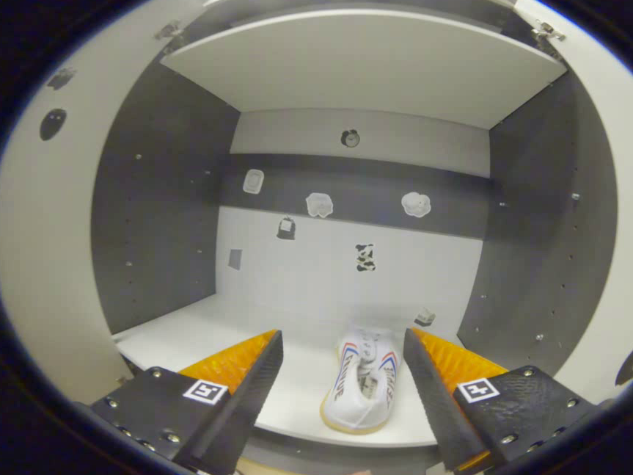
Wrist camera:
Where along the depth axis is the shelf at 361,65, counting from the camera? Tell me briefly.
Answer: The depth of the shelf at 361,65 is 23.9cm.
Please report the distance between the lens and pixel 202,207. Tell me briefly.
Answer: Pixel 202,207 is at a depth of 41.9cm.
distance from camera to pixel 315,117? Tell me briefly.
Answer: The estimated depth of pixel 315,117 from the camera is 40.3cm.
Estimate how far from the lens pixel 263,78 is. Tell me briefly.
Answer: From the lens, pixel 263,78 is about 29.6cm away.
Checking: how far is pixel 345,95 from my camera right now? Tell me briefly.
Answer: Pixel 345,95 is at a depth of 34.0cm.
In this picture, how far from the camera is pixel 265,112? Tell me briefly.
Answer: The distance from the camera to pixel 265,112 is 42.3cm.
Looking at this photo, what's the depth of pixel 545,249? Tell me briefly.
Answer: The scene depth at pixel 545,249 is 15.9cm.
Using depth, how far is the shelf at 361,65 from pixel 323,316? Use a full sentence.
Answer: A string stretched from the shelf at 361,65 to pixel 323,316 would measure 48.6cm.
